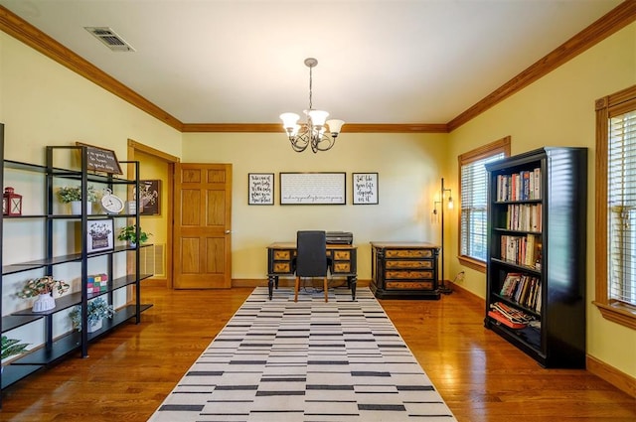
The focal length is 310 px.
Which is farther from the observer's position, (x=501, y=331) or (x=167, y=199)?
(x=167, y=199)

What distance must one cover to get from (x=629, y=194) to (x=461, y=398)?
1776 millimetres

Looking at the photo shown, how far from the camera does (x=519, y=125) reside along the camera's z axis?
10.5ft

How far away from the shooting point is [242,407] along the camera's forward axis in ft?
6.17

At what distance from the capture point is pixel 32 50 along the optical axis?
2.38 meters

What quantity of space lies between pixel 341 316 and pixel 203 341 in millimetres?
1488

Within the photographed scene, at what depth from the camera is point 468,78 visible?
3.16 m

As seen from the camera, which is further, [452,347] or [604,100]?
[452,347]

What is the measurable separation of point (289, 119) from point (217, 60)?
2.76 feet

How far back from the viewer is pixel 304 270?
13.1 feet

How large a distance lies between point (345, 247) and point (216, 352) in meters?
2.20

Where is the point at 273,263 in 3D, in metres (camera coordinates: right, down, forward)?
(-0.61, 0.73, 4.25)

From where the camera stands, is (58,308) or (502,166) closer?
(58,308)

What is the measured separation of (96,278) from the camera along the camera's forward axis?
9.47ft

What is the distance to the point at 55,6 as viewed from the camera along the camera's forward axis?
6.83ft

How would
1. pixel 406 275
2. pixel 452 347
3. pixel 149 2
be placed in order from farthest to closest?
pixel 406 275, pixel 452 347, pixel 149 2

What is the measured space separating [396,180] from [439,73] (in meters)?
2.01

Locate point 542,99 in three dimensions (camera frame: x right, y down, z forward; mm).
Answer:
(2097, -1041, 2861)

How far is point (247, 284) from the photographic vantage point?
486 centimetres

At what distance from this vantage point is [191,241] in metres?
4.71

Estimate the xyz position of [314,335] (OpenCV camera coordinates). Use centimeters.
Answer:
(-3, 121, 298)

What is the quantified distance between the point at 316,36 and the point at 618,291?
286 centimetres

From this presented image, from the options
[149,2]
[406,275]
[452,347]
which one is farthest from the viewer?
[406,275]
